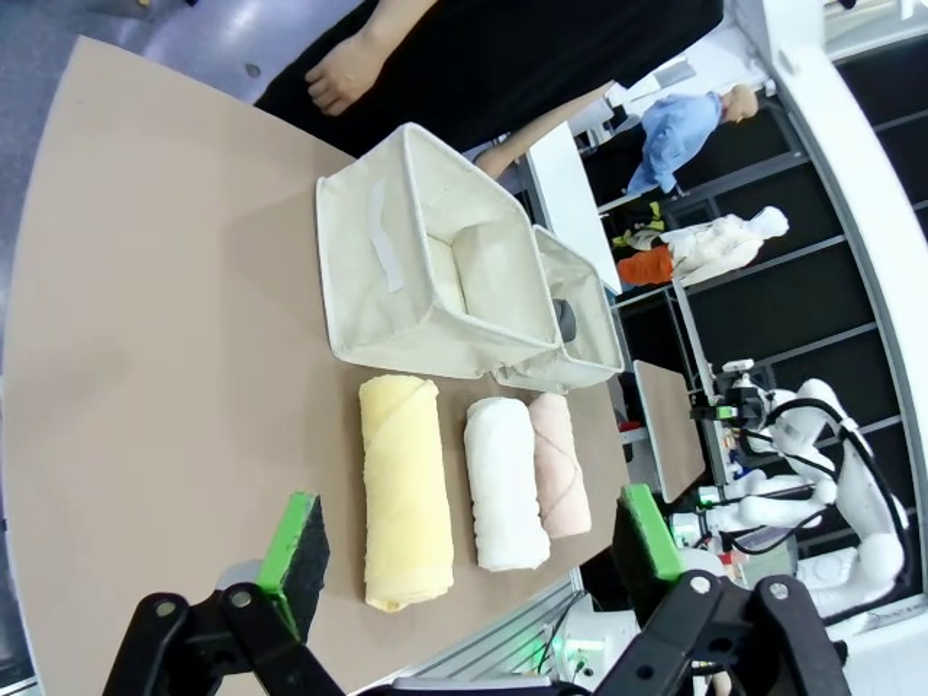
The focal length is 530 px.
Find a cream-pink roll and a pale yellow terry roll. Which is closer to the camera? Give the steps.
Cream-pink roll: pixel (558, 474), depth ≈ 73.6 cm
Pale yellow terry roll: pixel (411, 551), depth ≈ 42.7 cm
Comparison: 42.7 < 73.6
Answer: pale yellow terry roll
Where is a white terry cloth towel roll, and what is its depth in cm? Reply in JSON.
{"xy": [514, 543], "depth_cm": 56.8}
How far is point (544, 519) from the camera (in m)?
0.73
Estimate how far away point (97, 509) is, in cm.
27.3
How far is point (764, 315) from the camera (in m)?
3.69
